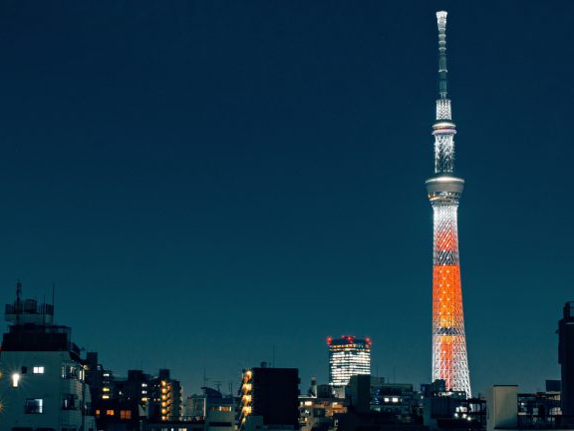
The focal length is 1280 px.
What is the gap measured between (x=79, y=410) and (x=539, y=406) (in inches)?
1234

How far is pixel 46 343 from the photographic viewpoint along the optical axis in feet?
230

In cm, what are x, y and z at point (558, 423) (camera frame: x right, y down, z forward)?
(1045, 800, 4947)

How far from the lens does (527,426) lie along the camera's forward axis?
1805 inches

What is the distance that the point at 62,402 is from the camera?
70.1 meters

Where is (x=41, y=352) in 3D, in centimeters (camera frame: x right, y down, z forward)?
(-1355, 756, 7030)

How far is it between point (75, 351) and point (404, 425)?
20649 mm

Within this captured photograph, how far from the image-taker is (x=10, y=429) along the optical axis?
69085 mm

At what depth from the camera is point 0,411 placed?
6920 centimetres

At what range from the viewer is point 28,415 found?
69790 mm

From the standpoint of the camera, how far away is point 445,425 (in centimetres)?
7470

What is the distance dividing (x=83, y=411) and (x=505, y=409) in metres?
35.5

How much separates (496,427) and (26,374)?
32.8m

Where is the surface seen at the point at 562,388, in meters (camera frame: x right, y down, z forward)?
(12.75, 8.00, 59.46)

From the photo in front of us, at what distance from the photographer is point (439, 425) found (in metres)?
74.8

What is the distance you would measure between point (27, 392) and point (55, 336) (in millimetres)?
3409

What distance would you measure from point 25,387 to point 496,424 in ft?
107

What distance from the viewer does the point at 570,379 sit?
2286 inches
